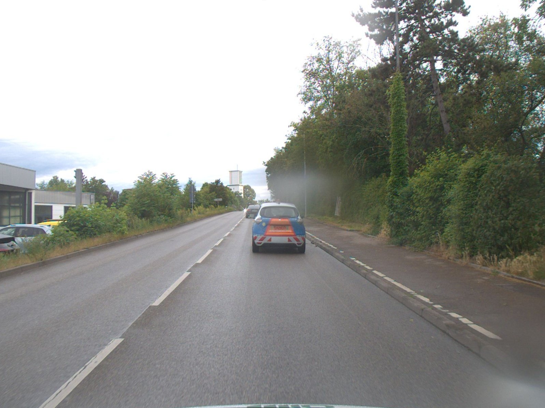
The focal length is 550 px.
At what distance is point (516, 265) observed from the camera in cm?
1051

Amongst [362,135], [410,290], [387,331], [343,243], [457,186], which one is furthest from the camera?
[362,135]

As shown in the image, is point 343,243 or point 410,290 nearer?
point 410,290

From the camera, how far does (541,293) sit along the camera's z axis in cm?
844

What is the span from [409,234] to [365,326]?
1149 cm

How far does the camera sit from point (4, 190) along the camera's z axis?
40310mm

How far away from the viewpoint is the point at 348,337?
21.4 ft

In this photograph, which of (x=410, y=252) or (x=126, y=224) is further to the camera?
(x=126, y=224)

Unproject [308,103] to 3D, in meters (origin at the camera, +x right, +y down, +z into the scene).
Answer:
(3.08, -8.37, 47.91)

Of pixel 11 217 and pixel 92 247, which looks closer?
pixel 92 247

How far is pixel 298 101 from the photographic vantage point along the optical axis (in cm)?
4886

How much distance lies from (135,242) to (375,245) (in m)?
9.42

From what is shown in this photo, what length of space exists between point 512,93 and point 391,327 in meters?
22.2

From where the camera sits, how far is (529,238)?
11.2 m

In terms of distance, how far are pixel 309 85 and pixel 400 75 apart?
25.6m

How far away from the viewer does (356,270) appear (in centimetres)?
1281

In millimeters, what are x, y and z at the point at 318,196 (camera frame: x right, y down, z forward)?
(4951, -751, 59131)

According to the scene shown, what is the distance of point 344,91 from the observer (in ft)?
121

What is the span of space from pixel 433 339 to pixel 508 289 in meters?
3.36

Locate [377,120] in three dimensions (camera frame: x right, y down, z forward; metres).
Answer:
(6.56, -4.99, 34.49)

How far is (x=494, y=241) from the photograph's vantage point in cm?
1154

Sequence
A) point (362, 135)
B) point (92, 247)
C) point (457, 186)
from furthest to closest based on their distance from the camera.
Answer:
point (362, 135), point (92, 247), point (457, 186)

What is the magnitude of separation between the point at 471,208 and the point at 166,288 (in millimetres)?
7296
